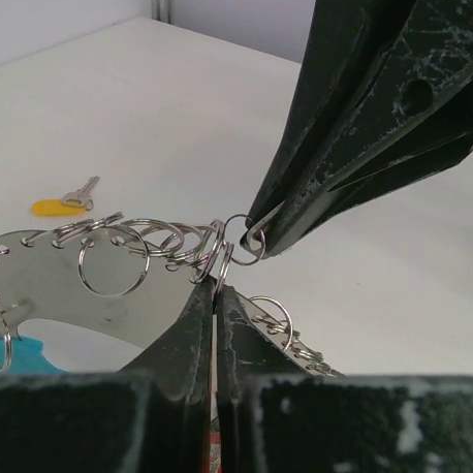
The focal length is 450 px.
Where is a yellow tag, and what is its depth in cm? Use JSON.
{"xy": [45, 208], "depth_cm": 39.8}
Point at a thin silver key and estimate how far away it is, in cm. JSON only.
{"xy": [76, 199], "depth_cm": 40.5}
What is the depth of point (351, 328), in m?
0.33
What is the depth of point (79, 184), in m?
0.43
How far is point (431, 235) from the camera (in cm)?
40.6
